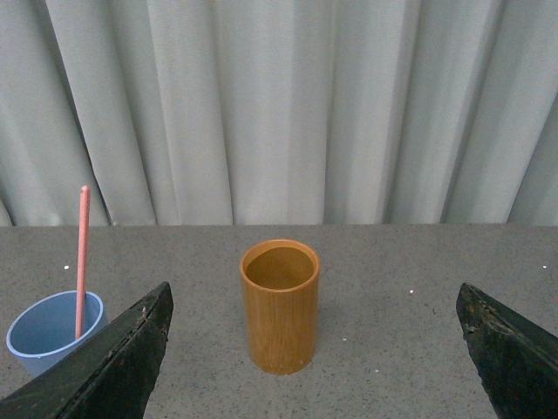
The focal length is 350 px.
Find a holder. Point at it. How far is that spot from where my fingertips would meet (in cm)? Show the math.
Where the fingertips would meet: pixel (306, 291), depth ≈ 10.0 cm
Holder: pixel (279, 305), depth ≈ 32.8 cm
Ahead = object depth − fingertip depth = 32.8 − 10.0 = 22.8 cm
Right of the fingertips ≈ -0.8 cm
Down from the fingertips ≈ 6.5 cm
Total distance = √(ahead² + right² + down²) = √(22.8² + (-0.8)² + 6.5²) = 23.7 cm
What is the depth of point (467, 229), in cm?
62.9
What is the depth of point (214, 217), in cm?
63.7
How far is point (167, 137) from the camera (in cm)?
54.4
